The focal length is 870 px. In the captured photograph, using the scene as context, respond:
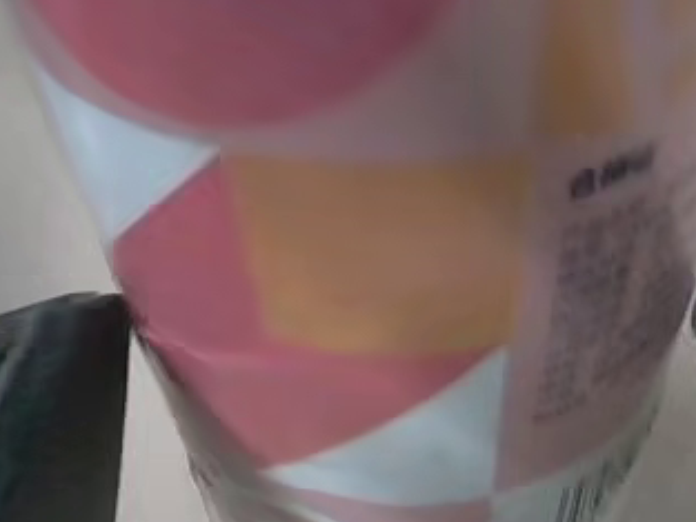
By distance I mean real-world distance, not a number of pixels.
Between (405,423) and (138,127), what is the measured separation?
32 millimetres

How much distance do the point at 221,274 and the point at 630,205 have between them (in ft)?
0.10

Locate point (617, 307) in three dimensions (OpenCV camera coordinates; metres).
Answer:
(0.021, 0.004, 0.069)

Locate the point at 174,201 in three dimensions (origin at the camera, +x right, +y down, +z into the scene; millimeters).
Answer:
(-13, -4, 63)

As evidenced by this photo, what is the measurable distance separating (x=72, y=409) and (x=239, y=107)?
3.2 cm

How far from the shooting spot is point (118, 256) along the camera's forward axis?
72 mm

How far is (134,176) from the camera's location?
0.06 metres

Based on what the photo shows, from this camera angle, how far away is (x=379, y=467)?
7.6cm

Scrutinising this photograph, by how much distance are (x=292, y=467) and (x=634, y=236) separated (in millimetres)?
36

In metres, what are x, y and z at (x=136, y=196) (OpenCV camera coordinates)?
(-0.016, -0.005, 0.064)

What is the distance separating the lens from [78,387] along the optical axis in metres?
0.07

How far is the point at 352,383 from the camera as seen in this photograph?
0.07 meters

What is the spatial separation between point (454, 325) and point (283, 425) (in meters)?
0.02

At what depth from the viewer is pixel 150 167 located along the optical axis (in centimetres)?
6.2

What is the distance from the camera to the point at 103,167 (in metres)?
0.07

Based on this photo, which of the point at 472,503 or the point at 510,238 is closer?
the point at 510,238

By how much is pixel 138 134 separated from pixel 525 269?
2.9 centimetres

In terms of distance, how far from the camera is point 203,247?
0.06 meters

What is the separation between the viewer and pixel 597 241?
2.48 inches

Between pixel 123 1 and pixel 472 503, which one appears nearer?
pixel 123 1
